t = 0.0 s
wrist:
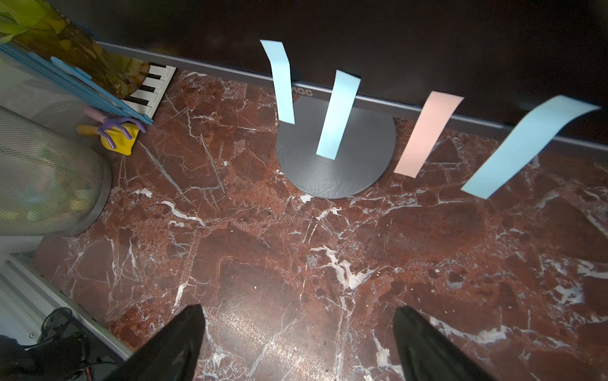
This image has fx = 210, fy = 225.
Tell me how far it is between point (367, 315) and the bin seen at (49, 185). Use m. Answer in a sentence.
The distance separating point (367, 315) and the bin seen at (49, 185) is roughly 0.575 m.
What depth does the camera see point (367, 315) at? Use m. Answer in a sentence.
Point (367, 315) sits 0.299 m from the camera.
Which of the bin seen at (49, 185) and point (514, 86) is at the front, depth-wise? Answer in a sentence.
From the camera's viewpoint, the closer of the bin seen at (49, 185) and point (514, 86) is point (514, 86).
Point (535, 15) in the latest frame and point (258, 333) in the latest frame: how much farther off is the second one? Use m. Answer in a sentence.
Compared with point (535, 15) in the latest frame, point (258, 333) in the latest frame is farther from the lens by 0.238 m.
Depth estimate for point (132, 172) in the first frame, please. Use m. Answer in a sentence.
The distance between the lens and point (132, 172) in the first frame is 0.466 m.
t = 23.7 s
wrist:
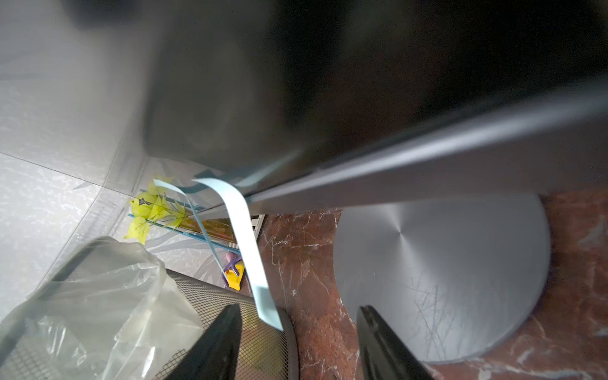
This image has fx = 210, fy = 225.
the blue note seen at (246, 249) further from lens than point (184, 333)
no
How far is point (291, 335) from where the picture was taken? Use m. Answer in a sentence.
The image puts point (291, 335) at a depth of 0.302 m.
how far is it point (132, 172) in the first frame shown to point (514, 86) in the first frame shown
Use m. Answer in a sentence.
Measured in 3D, the distance from point (132, 172) in the first frame shown to point (514, 86) in the first frame shown is 0.593 m.
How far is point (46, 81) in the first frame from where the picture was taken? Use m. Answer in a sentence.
The camera is separated from point (46, 81) in the first frame by 0.466 m.
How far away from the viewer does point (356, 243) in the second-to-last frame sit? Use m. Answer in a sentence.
Looking through the camera, point (356, 243) in the second-to-last frame is about 0.324 m away.
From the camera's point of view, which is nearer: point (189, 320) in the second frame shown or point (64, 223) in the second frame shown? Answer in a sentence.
Of point (189, 320) in the second frame shown and point (64, 223) in the second frame shown, the one in front from the camera's view is point (189, 320) in the second frame shown.
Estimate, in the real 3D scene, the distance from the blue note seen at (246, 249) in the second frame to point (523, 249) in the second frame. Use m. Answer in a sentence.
The real-world distance between the blue note seen at (246, 249) in the second frame and point (523, 249) in the second frame is approximately 0.178 m.
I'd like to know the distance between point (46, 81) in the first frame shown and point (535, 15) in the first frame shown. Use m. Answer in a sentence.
In the real scene, point (46, 81) in the first frame shown and point (535, 15) in the first frame shown are separated by 0.767 m, point to point.
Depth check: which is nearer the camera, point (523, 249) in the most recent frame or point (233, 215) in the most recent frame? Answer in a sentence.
Comparing how far point (523, 249) in the most recent frame and point (233, 215) in the most recent frame are from the camera, the nearer is point (233, 215) in the most recent frame.
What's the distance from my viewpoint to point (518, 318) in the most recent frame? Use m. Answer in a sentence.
The image puts point (518, 318) in the most recent frame at a depth of 0.131 m.
